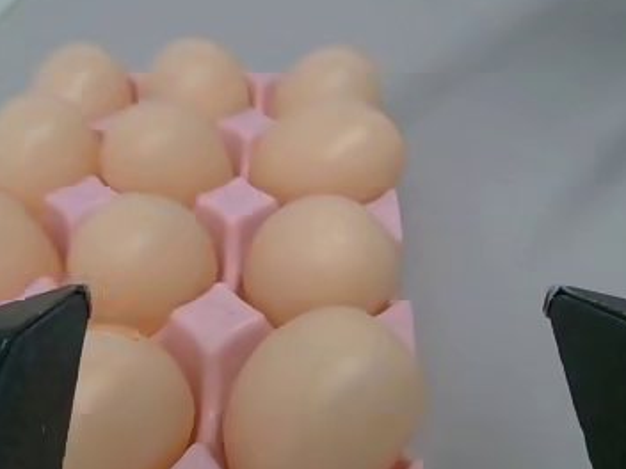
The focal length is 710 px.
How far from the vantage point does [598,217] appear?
245mm

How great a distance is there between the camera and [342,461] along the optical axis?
0.131 m

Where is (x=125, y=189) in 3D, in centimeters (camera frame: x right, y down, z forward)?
(-5.3, -1.3, 19.6)

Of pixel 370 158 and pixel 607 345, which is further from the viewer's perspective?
pixel 370 158

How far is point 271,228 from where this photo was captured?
0.169 meters

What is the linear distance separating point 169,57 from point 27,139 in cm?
6.4

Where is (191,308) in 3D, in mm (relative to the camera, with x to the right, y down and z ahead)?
(-28, 17, 161)

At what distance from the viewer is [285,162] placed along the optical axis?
0.202 metres

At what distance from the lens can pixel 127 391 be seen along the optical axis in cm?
13.2

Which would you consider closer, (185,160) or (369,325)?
(369,325)

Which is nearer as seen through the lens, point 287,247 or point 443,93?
point 287,247

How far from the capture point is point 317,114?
211mm

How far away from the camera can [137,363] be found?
137mm

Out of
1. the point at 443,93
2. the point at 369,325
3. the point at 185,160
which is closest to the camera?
the point at 369,325

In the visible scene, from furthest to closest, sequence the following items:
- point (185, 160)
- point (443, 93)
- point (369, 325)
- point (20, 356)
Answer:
point (443, 93) > point (185, 160) > point (369, 325) > point (20, 356)

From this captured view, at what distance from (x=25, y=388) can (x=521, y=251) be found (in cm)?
18.6

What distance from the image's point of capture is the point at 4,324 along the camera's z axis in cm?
7.7

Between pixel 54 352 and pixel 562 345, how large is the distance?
0.232 feet

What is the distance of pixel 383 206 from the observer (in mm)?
200

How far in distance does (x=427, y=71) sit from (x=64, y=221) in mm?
193

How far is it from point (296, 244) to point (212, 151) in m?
0.058

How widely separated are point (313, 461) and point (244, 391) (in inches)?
0.78

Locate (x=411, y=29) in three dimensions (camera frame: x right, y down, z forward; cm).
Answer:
(4.9, -10.2, 35.9)
